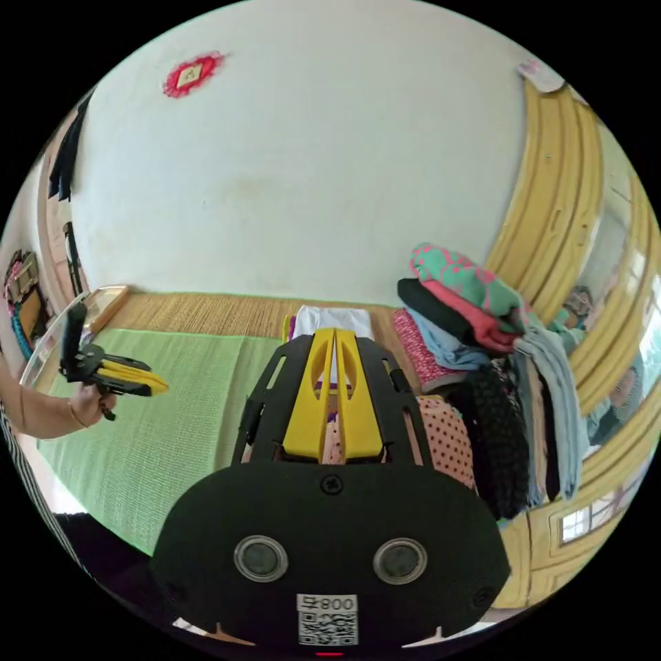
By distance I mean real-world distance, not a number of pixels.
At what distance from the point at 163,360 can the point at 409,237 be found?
1204 mm

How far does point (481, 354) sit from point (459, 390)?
164 mm

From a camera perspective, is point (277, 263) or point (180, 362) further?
point (277, 263)

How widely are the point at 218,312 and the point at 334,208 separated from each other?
2.372ft

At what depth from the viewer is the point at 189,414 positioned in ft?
1.598

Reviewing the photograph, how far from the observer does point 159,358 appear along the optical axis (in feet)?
1.955

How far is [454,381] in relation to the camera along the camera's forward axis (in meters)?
0.606

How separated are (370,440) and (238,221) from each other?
0.972 metres

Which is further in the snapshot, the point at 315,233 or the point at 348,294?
the point at 348,294

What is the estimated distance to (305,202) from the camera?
0.702 metres

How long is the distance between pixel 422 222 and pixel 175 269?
51.71 inches

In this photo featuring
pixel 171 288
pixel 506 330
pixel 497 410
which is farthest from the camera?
pixel 171 288

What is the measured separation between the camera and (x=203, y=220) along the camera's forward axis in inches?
27.58

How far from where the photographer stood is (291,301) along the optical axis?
99.8cm

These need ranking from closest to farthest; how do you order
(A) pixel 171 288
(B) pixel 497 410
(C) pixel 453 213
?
(B) pixel 497 410
(C) pixel 453 213
(A) pixel 171 288

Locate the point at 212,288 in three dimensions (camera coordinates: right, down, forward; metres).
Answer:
(-0.673, -0.261, 0.944)

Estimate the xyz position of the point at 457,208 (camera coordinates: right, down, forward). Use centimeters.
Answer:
(59.6, -60.3, 69.2)

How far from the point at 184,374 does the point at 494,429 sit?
1.002 meters

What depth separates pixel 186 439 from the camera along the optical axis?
427mm

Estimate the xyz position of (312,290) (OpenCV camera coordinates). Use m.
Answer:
(-0.103, -0.232, 0.989)

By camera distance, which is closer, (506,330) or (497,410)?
(497,410)

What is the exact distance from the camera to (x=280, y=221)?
0.751 meters

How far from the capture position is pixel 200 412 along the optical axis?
1.641 feet
